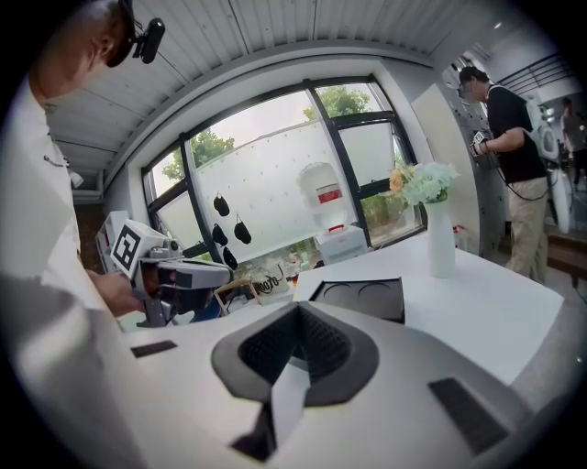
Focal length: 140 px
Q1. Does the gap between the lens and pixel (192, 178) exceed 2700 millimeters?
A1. no

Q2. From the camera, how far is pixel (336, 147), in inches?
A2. Somewhere near 49.9 inches.

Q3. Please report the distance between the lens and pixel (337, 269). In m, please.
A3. 0.646 meters.

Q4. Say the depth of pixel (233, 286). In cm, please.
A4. Pixel (233, 286) sits about 111.9 centimeters away.

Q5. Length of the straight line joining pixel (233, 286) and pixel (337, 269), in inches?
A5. Somewhere around 37.4 inches.

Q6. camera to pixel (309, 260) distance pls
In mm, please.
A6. About 1619 millimeters.

